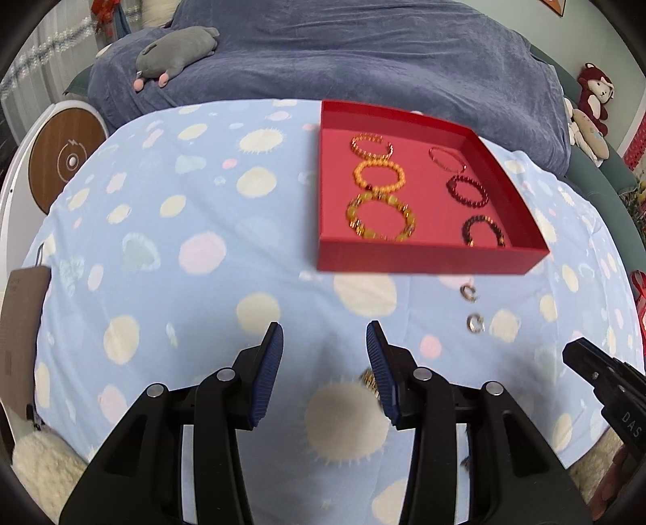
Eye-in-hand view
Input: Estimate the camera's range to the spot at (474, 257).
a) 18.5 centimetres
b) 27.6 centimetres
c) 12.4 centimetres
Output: a
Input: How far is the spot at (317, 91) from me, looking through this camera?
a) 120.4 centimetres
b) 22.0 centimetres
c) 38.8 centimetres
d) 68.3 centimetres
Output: d
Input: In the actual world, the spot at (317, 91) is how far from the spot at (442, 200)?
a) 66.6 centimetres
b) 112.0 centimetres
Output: a
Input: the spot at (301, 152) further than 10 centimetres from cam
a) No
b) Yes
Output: b
